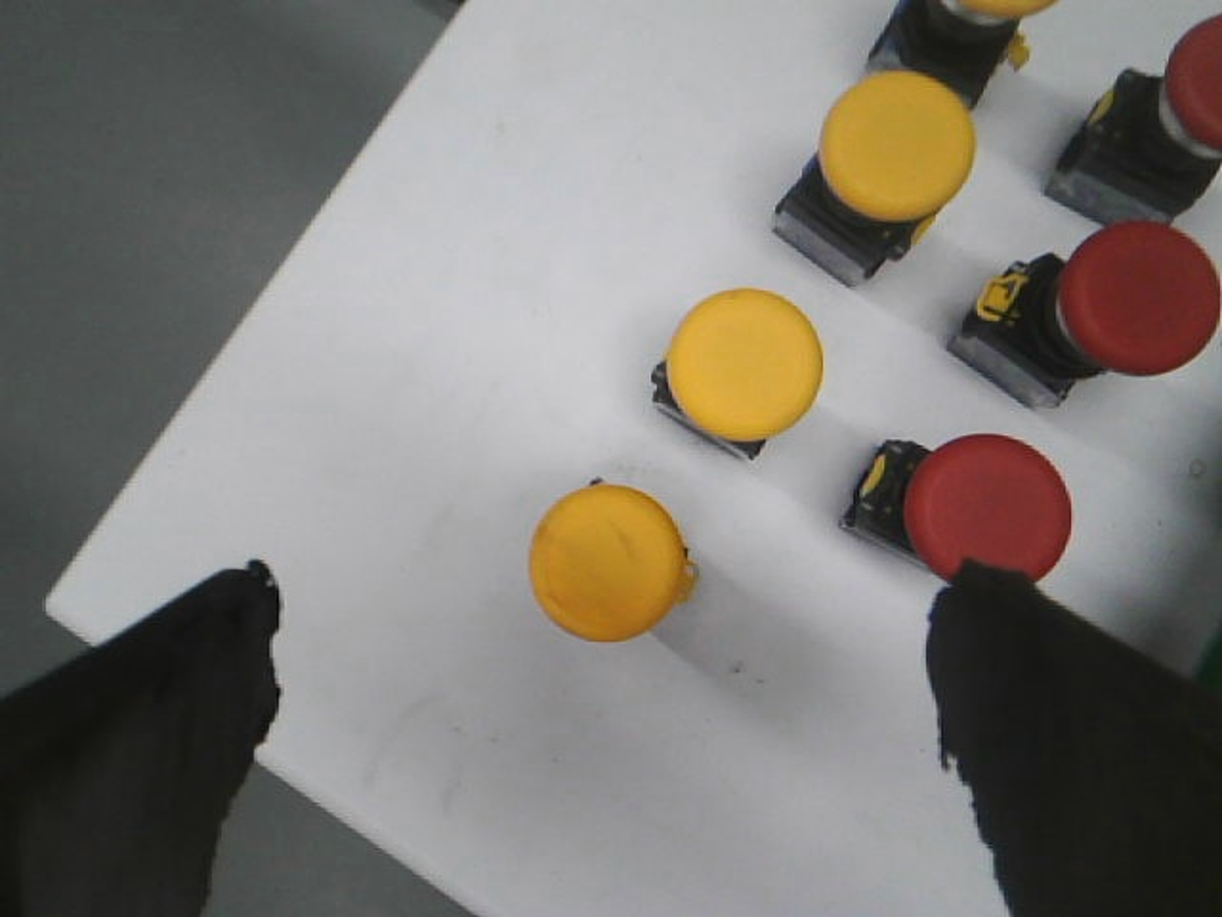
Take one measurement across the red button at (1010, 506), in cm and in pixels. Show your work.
Physical size: about 3.8 cm
Edge pixels: (904, 508), (1070, 505)
Size in pixels = sqrt((1070 - 904)^2 + (508 - 505)^2) = 166 px
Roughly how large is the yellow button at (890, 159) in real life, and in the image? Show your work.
Physical size: about 3.7 cm
Edge pixels: (863, 214), (931, 79)
Size in pixels = sqrt((931 - 863)^2 + (214 - 79)^2) = 151 px
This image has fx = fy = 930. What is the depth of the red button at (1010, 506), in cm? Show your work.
Depth = focal length * physical size / size in pixels = 930 * 3.8 / 166 = 21.3 cm
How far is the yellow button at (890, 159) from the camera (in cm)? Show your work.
Depth = focal length * physical size / size in pixels = 930 * 3.7 / 151 = 22.8 cm
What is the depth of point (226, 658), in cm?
8.9
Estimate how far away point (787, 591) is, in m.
0.293
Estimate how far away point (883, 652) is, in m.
0.290
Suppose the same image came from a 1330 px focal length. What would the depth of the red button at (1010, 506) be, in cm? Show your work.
Depth = focal length * physical size / size in pixels = 1330 * 3.8 / 166 = 30.4 cm
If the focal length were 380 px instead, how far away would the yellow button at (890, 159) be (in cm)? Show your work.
Depth = focal length * physical size / size in pixels = 380 * 3.7 / 151 = 9.3 cm
